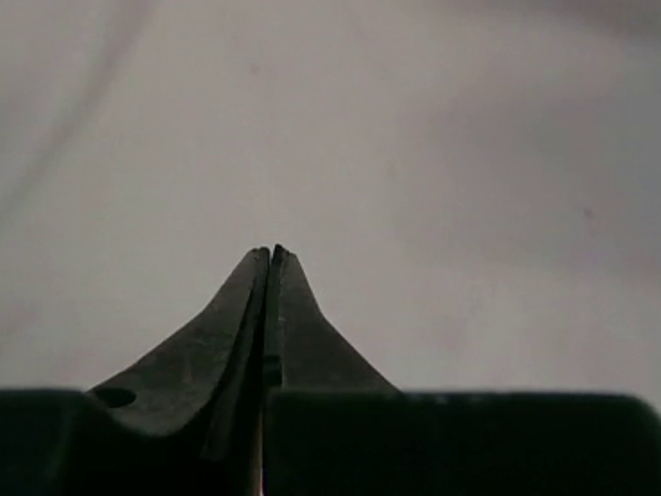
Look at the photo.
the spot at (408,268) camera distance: 26.2 cm.
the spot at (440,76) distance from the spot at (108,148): 12.2 cm.
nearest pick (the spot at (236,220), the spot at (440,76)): The spot at (440,76).
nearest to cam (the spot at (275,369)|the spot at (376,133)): The spot at (275,369).
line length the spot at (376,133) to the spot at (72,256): 13.4 cm.
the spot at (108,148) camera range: 25.3 cm.
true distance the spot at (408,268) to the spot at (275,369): 17.9 cm.
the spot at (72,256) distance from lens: 28.0 cm.
